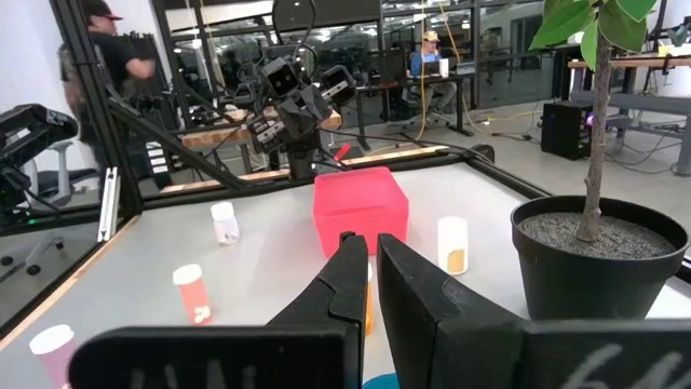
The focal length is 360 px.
From the jaws, how far left or right is the potted plant at pixel <600, 247>?
A) 191 mm to the left
B) 191 mm to the right
Answer: B) 191 mm to the right
I wonder which is closer to the gripper fingertips, the white cap at pixel <56, 336> or the dark round plant pot at pixel <579, 286>.
A) the dark round plant pot
B) the white cap
Answer: A) the dark round plant pot
How far ahead along the tool axis is the potted plant at pixel <600, 247> from the TCP?
A) 149 mm
B) 39 mm
C) 77 mm
D) 20 mm
Answer: A) 149 mm
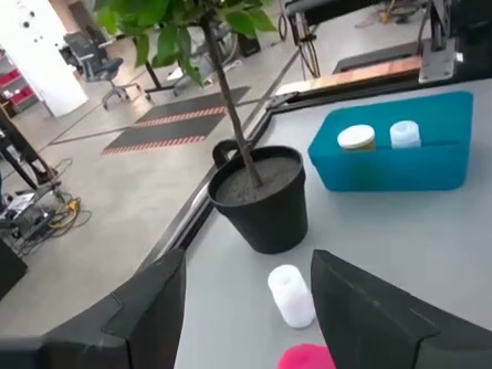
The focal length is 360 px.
From the jaws, how far left or right is the teal bin at pixel <426, 167>?
A) 229 mm to the right
B) 229 mm to the left
Answer: A) 229 mm to the right
How far ahead along the tool axis is the teal bin at pixel <426, 167> from the TCP?
A) 302 mm
B) 149 mm
C) 612 mm
Answer: A) 302 mm
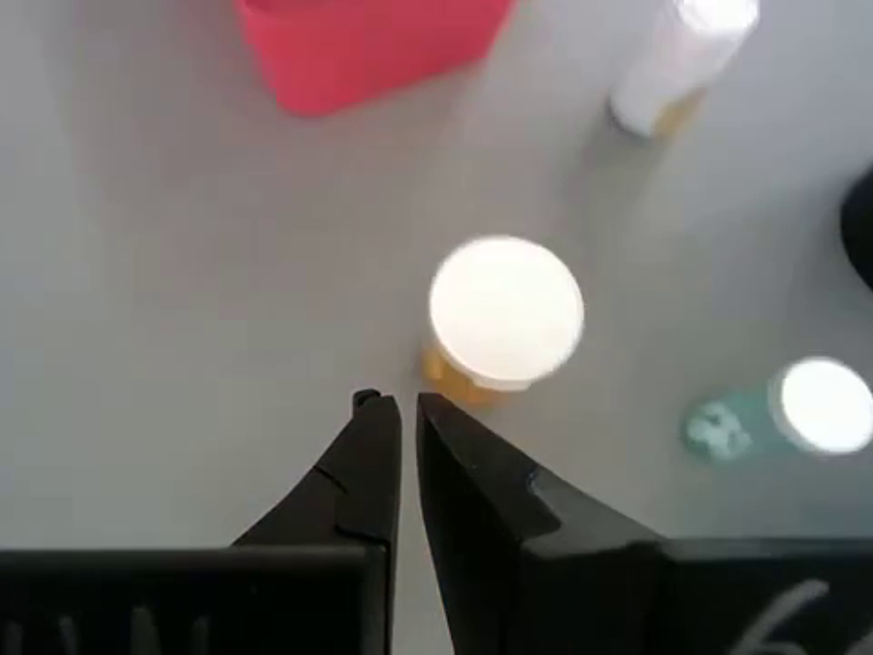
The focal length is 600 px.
From the jaws, how far left or right is the red bin at pixel <341, 48>? Roughly is fine.
Answer: 18 mm to the left
How far ahead along the tool axis is the white cap at pixel <502, 297> from the TCP?
A) 107 mm
B) 68 mm
Answer: B) 68 mm
